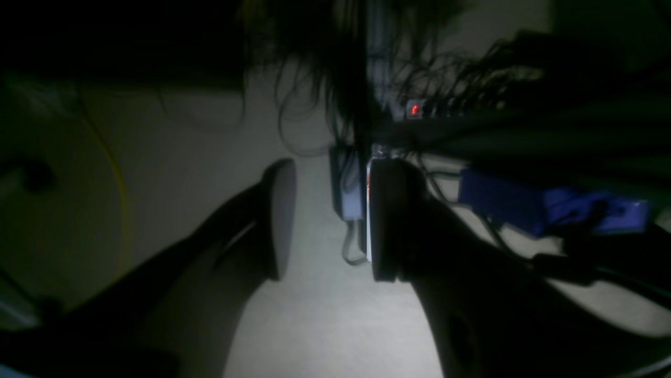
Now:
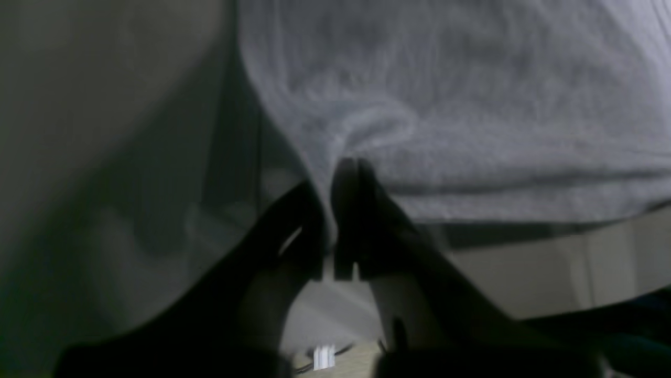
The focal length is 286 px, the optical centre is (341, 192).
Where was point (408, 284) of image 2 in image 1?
on the gripper
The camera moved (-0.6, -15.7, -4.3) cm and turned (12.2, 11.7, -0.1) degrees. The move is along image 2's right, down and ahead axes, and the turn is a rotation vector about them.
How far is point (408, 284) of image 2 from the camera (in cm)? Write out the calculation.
Same point in image 1: it moves with the camera, so can't triangulate
Estimated depth ~ 6.5 cm
